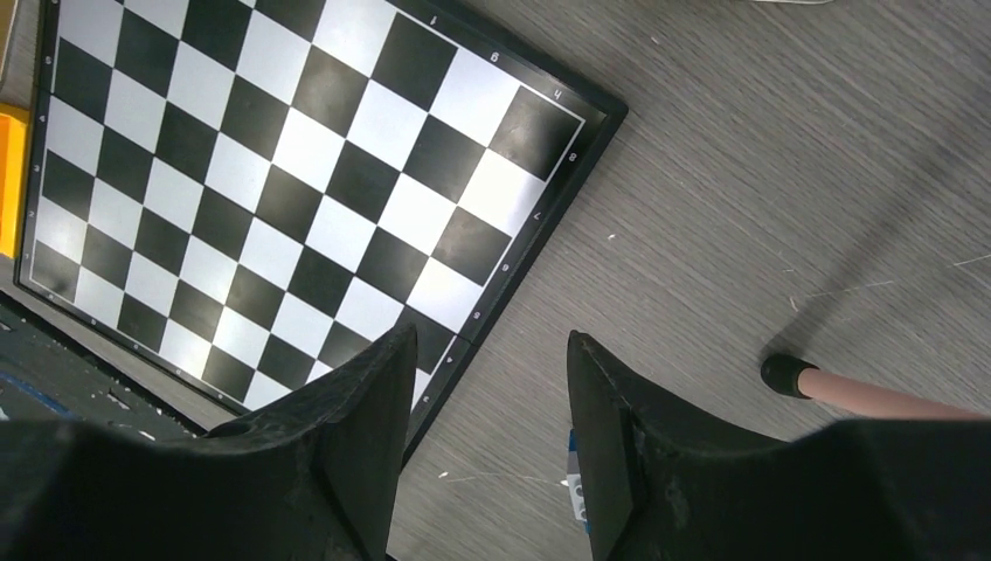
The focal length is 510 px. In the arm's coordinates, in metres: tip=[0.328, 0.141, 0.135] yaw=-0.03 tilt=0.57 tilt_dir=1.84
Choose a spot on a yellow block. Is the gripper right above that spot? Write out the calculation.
Yellow block: pixel (12, 215)
Where the gripper would land: (532, 245)
Gap right in the image ≈ -0.323 m
Gap up in the image ≈ -0.001 m
Image right, in the arm's axes = (cos(yaw), sin(yaw)) = (cos(-0.03), sin(-0.03)) = (1.000, -0.030)
Image up, in the arm's axes = (-sin(yaw), cos(yaw)) = (0.030, 1.000)
Move = gap right × image right + gap up × image up = -0.323 × (1.000, -0.030) + (-0.001) × (0.030, 1.000) = (-0.323, 0.009) m
Target = tip + move = (0.328, 0.141) + (-0.323, 0.009) = (0.005, 0.150) m
Length of the move = √((-0.323)² + 0.009²) = 0.323 m
Lined up (within 0.02 m)? 0.323 ≥ 0.02, so no
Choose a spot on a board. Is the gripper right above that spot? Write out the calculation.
Board: pixel (311, 163)
Where the gripper would land: (532, 245)
Gap right in the image ≈ -0.113 m
Gap up in the image ≈ 0.037 m
Image right, in the arm's axes = (cos(yaw), sin(yaw)) = (cos(-0.03), sin(-0.03)) = (1.000, -0.030)
Image up, in the arm's axes = (-sin(yaw), cos(yaw)) = (0.030, 1.000)
Move = gap right × image right + gap up × image up = -0.113 × (1.000, -0.030) + 0.037 × (0.030, 1.000) = (-0.112, 0.040) m
Target = tip + move = (0.328, 0.141) + (-0.112, 0.040) = (0.216, 0.181) m
Length of the move = √((-0.112)² + 0.040²) = 0.119 m
Lined up (within 0.02 m)? 0.119 ≥ 0.02, so no
